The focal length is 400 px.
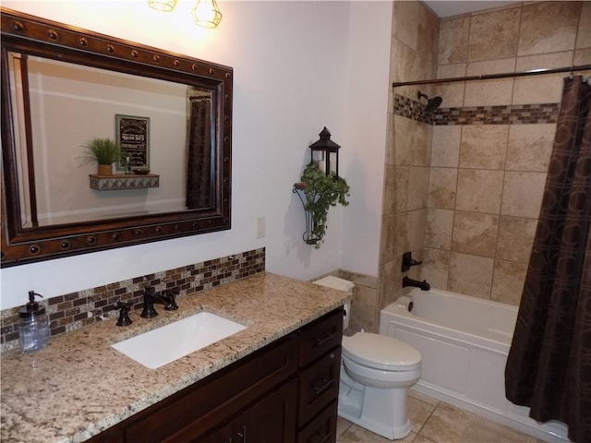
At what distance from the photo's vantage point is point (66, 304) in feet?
4.45

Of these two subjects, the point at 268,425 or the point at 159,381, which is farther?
the point at 268,425

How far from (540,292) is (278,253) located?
4.75 feet

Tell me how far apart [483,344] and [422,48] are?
6.87 ft

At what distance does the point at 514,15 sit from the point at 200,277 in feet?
9.24

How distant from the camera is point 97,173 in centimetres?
144

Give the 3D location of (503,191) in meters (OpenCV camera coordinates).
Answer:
(1.55, -0.22, 2.96)

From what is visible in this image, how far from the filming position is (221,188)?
6.11 feet

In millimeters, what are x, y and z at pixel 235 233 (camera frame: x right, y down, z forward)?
(-305, 58, 2006)

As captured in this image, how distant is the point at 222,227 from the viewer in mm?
1889

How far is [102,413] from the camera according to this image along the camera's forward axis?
0.95 meters

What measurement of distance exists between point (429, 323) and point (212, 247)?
159 cm

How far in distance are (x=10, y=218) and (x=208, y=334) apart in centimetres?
80

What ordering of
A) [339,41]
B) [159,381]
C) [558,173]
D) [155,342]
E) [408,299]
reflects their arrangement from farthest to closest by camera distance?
[408,299], [339,41], [558,173], [155,342], [159,381]

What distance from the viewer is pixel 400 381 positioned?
2180mm

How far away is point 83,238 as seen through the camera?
1.36m

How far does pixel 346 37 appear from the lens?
2.64 metres

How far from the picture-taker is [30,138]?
124 centimetres

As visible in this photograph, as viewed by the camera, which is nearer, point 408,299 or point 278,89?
point 278,89

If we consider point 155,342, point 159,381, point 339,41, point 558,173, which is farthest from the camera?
point 339,41

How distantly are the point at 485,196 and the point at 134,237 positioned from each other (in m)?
2.58

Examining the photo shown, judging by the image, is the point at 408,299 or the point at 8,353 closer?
the point at 8,353

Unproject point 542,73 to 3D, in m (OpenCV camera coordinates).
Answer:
(1.27, -0.76, 2.04)
